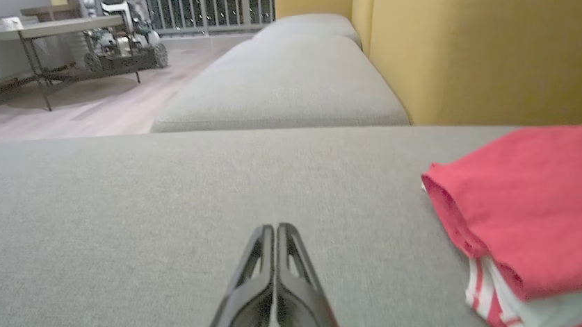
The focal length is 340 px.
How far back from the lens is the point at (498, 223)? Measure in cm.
23.9 cm.
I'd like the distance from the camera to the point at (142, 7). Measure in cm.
304.3 cm.
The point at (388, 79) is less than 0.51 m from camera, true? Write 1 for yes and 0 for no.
0
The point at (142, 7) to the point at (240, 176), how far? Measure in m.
3.252 m.
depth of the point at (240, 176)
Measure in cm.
36.0 cm.
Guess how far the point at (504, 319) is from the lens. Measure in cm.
20.3 cm.
